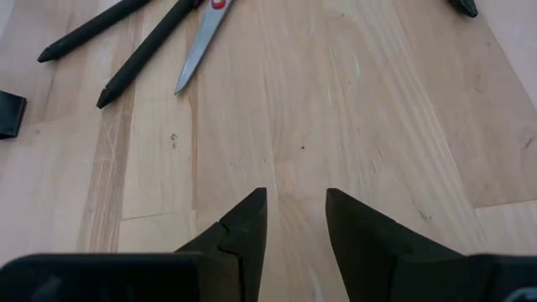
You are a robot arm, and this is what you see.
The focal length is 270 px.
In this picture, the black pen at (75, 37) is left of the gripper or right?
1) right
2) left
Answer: 2)
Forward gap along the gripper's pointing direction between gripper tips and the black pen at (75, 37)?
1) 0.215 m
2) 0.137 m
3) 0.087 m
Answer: 2)
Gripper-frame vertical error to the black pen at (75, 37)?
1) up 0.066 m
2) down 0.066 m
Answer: 1)
